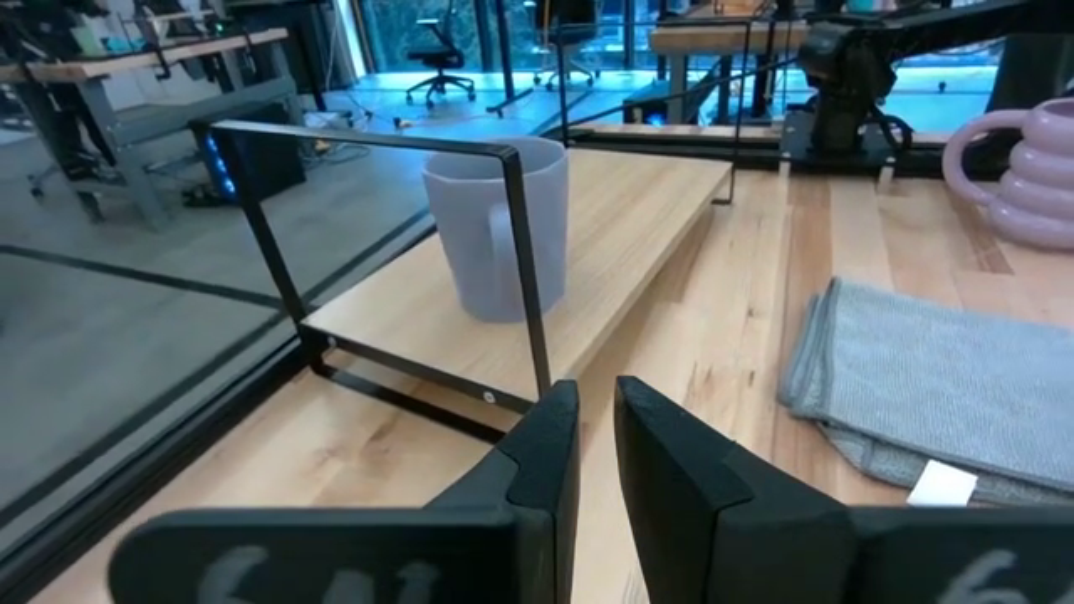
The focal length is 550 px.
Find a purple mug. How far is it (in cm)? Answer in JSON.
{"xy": [1031, 203], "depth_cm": 44.0}
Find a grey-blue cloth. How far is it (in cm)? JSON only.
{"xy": [927, 383], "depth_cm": 31.5}
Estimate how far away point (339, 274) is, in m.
2.232
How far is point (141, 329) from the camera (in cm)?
202.0
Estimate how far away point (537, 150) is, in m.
0.355
